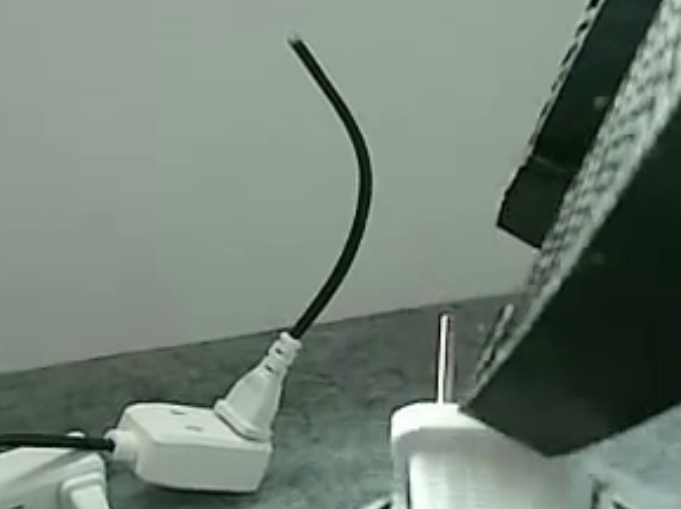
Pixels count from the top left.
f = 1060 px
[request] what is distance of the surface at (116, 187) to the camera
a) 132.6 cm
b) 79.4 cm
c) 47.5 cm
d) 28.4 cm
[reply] c
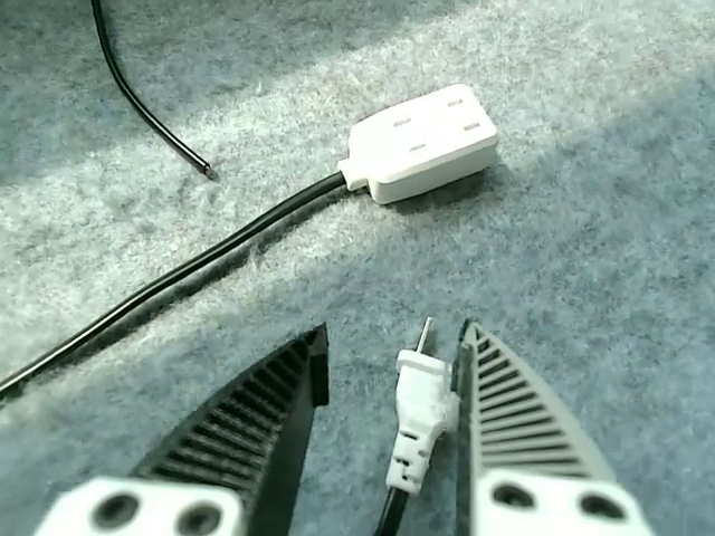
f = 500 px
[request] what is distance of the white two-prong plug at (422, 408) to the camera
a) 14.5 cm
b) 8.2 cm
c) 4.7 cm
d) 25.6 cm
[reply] a
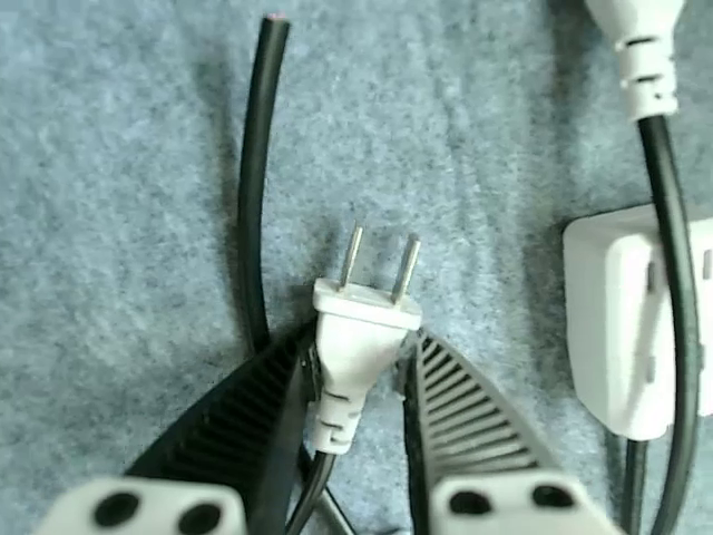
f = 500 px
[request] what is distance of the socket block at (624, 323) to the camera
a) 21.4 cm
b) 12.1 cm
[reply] b
